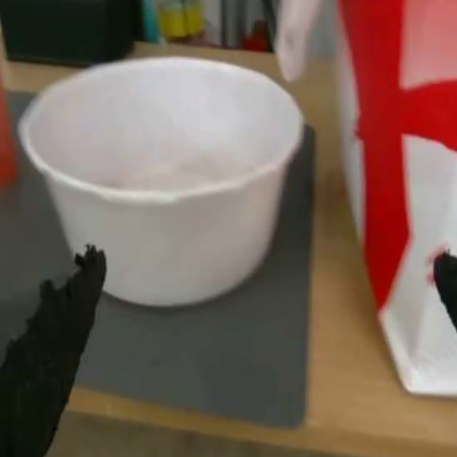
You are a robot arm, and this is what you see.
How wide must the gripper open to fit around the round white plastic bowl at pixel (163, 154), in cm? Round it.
20 cm, roughly.
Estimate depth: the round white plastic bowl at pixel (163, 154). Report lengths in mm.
It's 468 mm away.
